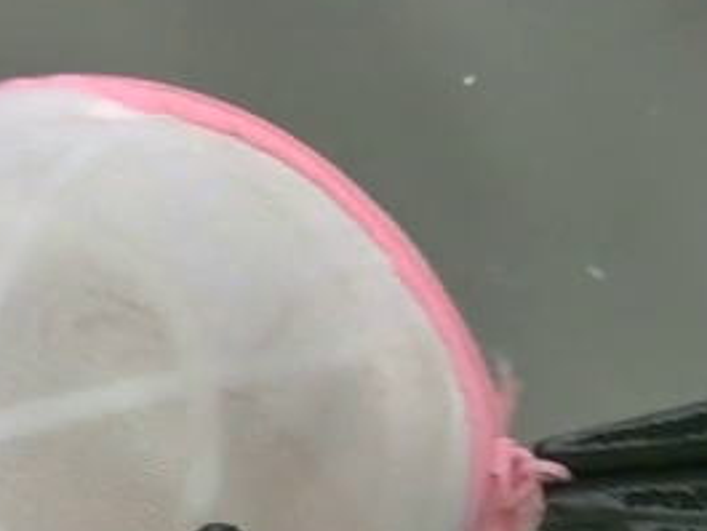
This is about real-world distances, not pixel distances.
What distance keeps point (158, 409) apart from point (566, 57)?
23.0 cm

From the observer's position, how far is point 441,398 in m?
0.151

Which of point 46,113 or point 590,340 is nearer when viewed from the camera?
point 46,113

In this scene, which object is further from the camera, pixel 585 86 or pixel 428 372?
pixel 585 86

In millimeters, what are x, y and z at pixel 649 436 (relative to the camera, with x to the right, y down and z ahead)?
(41, 24, 142)

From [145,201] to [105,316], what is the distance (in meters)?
0.018

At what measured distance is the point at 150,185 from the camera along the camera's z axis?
15.7cm

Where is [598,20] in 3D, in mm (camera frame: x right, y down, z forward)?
(80, -78, 347)

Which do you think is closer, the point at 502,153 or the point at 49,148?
the point at 49,148

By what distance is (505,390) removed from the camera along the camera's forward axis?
31.4cm

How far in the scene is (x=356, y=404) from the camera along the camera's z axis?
0.487 ft

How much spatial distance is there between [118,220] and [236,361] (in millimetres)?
27

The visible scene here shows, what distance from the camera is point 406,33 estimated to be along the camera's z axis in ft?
1.046

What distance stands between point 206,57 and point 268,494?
0.175 meters

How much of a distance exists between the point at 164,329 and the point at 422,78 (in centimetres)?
18.4

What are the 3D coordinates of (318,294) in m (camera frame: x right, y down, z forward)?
(-0.005, 0.005, 0.154)

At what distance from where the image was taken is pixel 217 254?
0.155m

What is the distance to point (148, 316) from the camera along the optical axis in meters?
0.153

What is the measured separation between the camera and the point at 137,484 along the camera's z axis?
0.476ft

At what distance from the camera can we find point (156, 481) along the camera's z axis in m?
0.145
